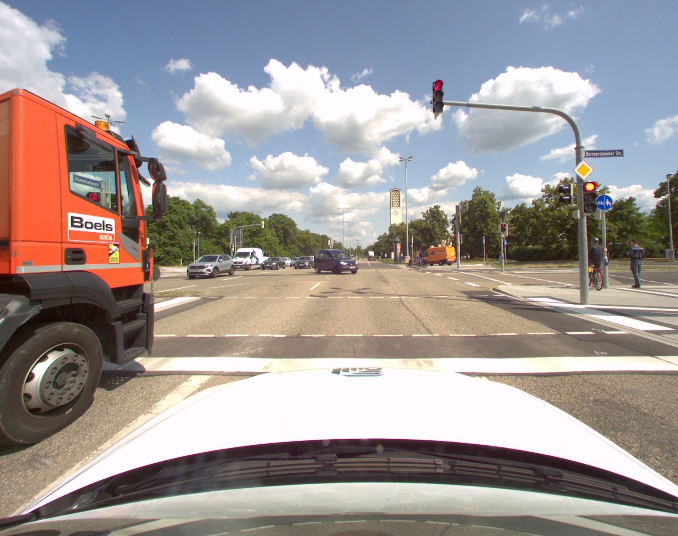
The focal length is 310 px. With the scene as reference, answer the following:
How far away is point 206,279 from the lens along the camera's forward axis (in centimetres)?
1983

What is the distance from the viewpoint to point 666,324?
576cm

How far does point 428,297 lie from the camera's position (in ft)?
33.1

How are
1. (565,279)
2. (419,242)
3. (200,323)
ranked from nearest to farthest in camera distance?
(200,323) < (565,279) < (419,242)

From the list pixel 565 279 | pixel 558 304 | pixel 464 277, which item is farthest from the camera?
pixel 464 277

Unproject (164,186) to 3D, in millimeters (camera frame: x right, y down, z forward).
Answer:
(-2099, -966, 3780)

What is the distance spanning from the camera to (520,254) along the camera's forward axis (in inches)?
1574

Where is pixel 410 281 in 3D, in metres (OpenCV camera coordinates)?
(3.50, 0.63, 15.04)

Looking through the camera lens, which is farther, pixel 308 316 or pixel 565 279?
pixel 565 279

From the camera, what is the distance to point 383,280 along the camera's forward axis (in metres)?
16.0

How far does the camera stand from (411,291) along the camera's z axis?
11.7 m

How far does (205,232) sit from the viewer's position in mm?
68680

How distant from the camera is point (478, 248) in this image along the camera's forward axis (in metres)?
52.9

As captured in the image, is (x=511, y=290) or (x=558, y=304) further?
(x=511, y=290)

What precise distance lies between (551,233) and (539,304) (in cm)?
3580

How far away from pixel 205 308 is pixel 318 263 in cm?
1502

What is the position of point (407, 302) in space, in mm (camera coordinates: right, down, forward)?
(1999, 997, 9044)

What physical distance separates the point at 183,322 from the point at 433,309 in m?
5.98

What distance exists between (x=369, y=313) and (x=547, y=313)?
4143 mm

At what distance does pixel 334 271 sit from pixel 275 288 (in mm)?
8931

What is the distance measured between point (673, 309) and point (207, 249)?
192 ft

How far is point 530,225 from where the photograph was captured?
157ft

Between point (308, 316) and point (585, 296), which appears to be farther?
point (585, 296)
